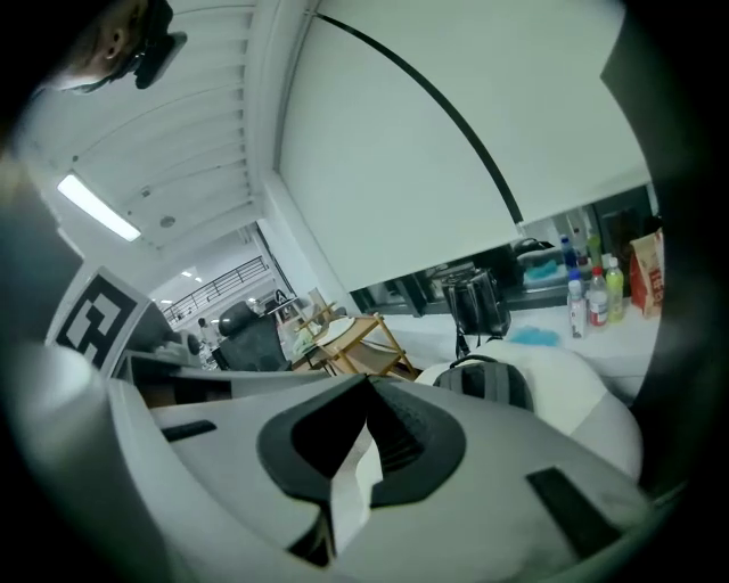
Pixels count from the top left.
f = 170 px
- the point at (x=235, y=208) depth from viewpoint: 2.33 m
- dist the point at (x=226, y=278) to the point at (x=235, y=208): 4.25 m
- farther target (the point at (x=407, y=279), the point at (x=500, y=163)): the point at (x=407, y=279)
